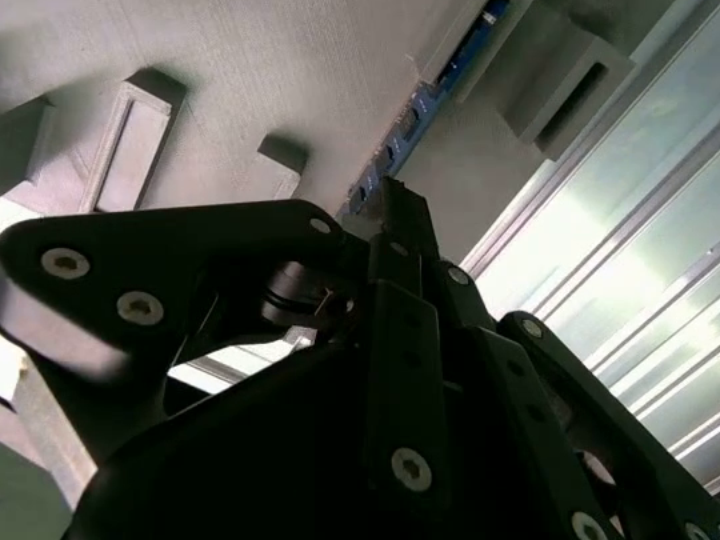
Q: What's the distance from my viewpoint to the point at (40, 82)? In cm, please. Number only.
A: 17.5
Q: Which lies at a shorter distance from the camera: the point at (659, 327) or the point at (199, 175)?
A: point at (199, 175)
Q: Give me the depth of the point at (419, 3). In cm, please. Number only.
A: 15.9
Q: Tell me if the point at (523, 307) is beyond 50 cm from the camera.
A: No.
Q: Guess how far the point at (10, 116) is from the lens. In cm, please. Number only.
A: 16.4
Q: Compute the depth of the point at (64, 467) in camera coordinates. In cm, please. Number only.
A: 6.9
